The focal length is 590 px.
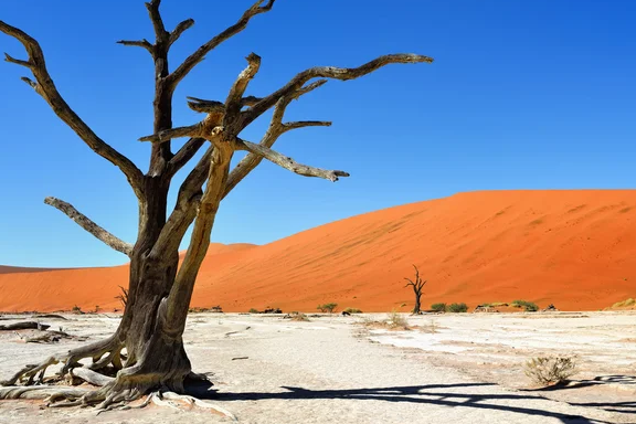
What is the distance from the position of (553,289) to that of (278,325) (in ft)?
61.0

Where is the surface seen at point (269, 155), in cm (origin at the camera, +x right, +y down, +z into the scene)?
(-43, -51, 531)

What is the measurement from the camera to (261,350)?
504 inches

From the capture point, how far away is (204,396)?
6.86m

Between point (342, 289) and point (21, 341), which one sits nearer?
point (21, 341)

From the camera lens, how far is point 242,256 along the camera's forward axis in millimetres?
75159

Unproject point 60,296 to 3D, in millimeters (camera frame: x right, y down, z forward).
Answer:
(-30494, 9991, 69698)

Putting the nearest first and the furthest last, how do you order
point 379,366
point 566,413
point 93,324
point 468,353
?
point 566,413, point 379,366, point 468,353, point 93,324

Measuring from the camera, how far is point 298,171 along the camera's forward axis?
4944mm

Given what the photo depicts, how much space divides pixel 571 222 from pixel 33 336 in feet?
124

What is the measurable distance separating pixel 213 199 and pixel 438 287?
1283 inches

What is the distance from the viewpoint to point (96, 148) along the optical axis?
22.9 feet

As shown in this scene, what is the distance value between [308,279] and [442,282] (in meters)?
12.3

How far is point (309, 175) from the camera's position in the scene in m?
4.81

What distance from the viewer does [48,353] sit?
12271mm

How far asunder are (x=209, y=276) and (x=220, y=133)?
200 feet

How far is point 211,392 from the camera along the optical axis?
23.6 feet

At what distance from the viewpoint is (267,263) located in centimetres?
6001

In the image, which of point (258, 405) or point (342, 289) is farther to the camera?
point (342, 289)

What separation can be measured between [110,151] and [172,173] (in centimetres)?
76

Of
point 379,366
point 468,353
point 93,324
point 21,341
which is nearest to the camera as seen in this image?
point 379,366

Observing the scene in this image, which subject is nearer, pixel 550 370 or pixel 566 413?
pixel 566 413

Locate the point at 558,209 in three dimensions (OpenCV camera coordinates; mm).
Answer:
(19241, -221, 47019)
